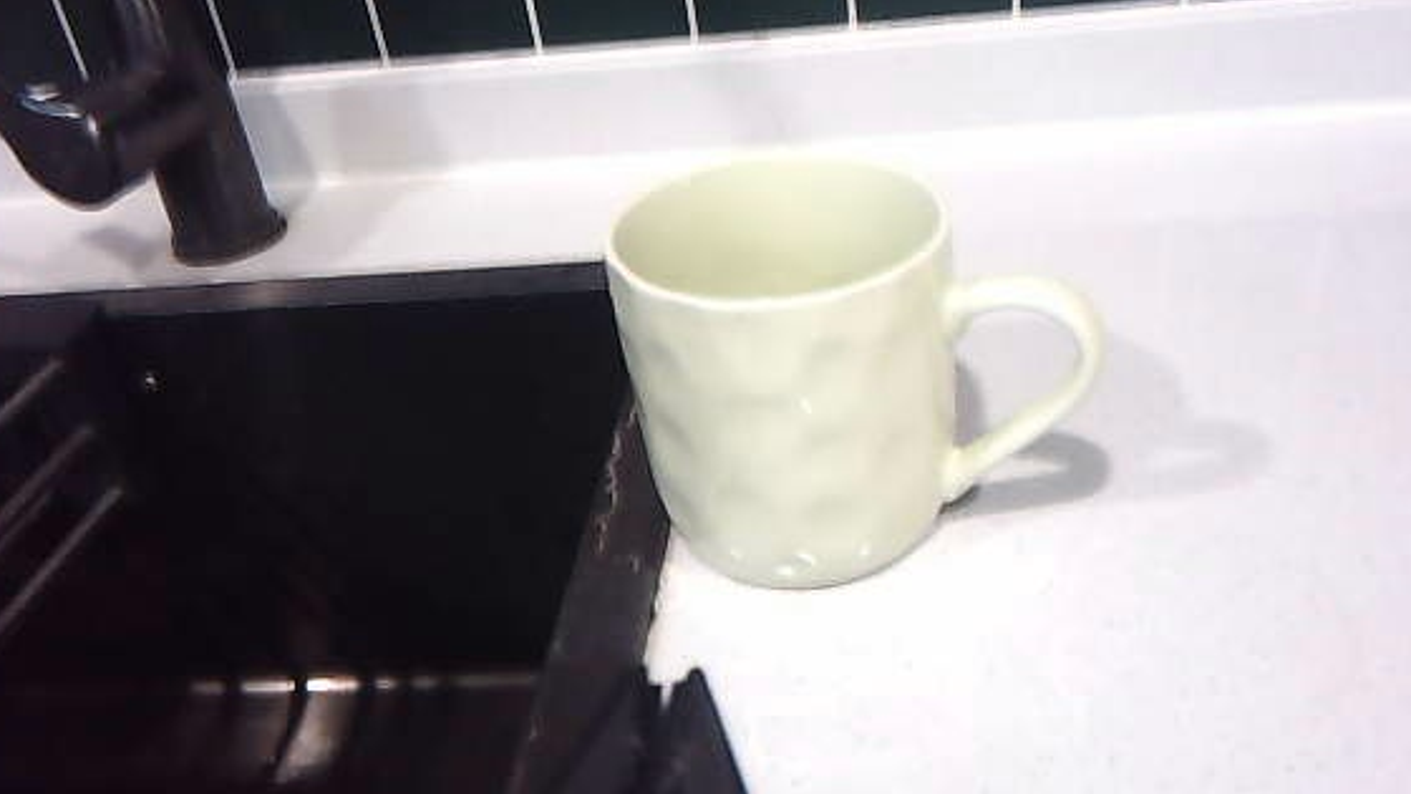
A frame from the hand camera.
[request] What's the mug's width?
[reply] 10.5 centimetres
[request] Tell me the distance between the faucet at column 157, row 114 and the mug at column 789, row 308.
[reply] 34.3 centimetres
